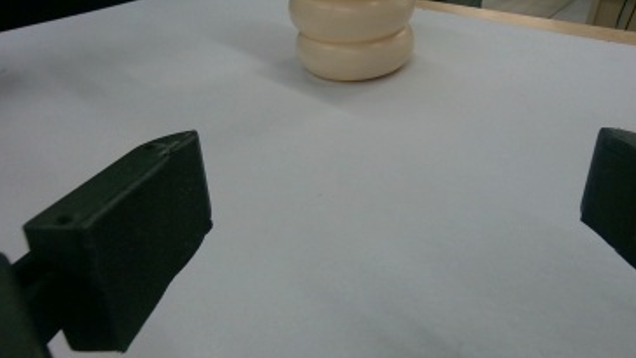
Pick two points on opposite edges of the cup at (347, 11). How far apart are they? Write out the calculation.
Actual size ≈ 9.4 cm
Edge pixels: (290, 11), (411, 11)
Size in the image = 411 - 290 = 121 px
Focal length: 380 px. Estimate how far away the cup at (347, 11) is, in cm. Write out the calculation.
Depth = focal length × actual size / size in the image = 380 × 9.4 / 121 = 29.5 cm
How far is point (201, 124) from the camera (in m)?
0.27
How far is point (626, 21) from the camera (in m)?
1.29
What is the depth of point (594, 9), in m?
1.34
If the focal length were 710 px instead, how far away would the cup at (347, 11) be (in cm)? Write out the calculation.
Depth = focal length × actual size / size in the image = 710 × 9.4 / 121 = 55.2 cm
